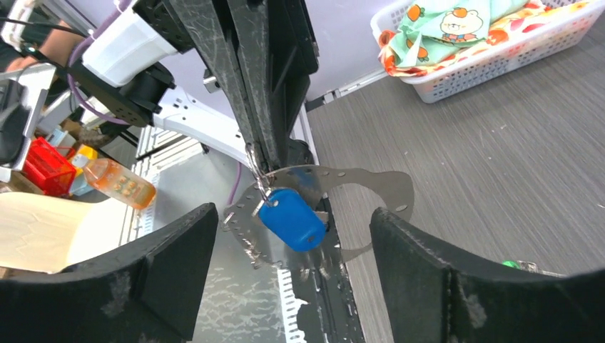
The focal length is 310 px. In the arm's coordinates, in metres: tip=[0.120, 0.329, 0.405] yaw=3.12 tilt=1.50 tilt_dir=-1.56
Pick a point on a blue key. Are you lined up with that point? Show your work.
Blue key: pixel (288, 218)
Where the gripper would land if lowered vertically: (292, 212)
Offset right in the image ≈ -0.001 m
Offset up in the image ≈ -0.004 m
Image right, in the arm's axes = (cos(yaw), sin(yaw)) = (cos(3.12), sin(3.12)) = (-1.000, 0.022)
Image up, in the arm's axes = (-sin(yaw), cos(yaw)) = (-0.022, -1.000)
Move = offset right × image right + offset up × image up = -0.001 × (-1.000, 0.022) + (-0.004) × (-0.022, -1.000) = (0.001, 0.004) m
Goal = tip + move = (0.120, 0.329) + (0.001, 0.004) = (0.121, 0.333) m
Length of the move = √(0.001² + 0.004²) = 0.004 m
Lined up (within 0.02 m)? 0.004 < 0.02, so yes
